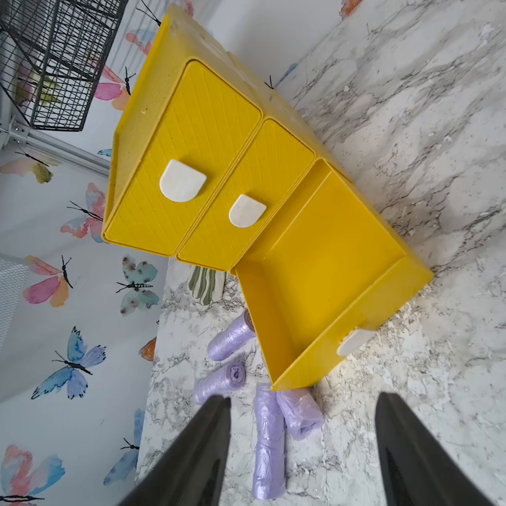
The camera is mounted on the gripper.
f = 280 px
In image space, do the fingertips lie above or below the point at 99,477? Above
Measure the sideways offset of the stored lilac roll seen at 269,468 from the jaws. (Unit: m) Left by 0.030 metres
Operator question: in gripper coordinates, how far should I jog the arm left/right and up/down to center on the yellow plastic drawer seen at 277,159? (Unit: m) Left by 0.020 metres, up by 0.037 metres
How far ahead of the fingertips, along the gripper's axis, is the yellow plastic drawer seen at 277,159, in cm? 23.4 centimetres
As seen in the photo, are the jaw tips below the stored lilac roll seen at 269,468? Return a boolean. False
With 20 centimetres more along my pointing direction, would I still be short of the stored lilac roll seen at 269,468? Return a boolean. False
